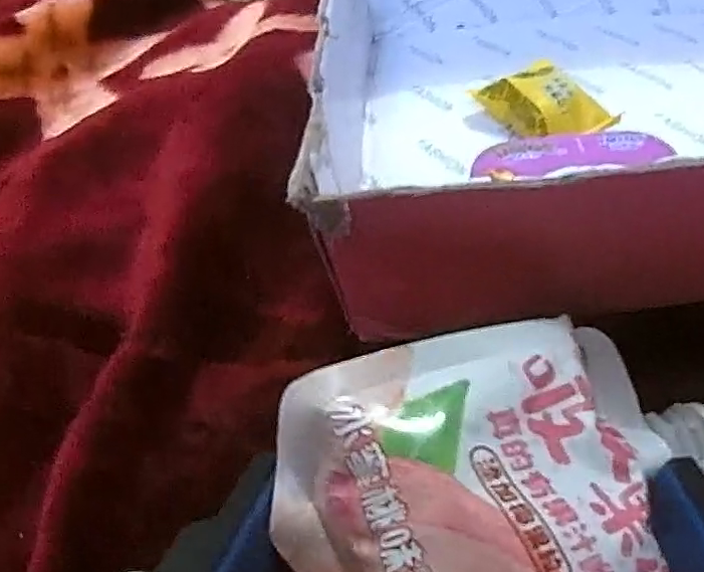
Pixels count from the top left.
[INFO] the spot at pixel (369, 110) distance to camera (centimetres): 21.5
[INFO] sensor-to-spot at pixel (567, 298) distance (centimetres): 13.1
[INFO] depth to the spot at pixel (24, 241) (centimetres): 18.6
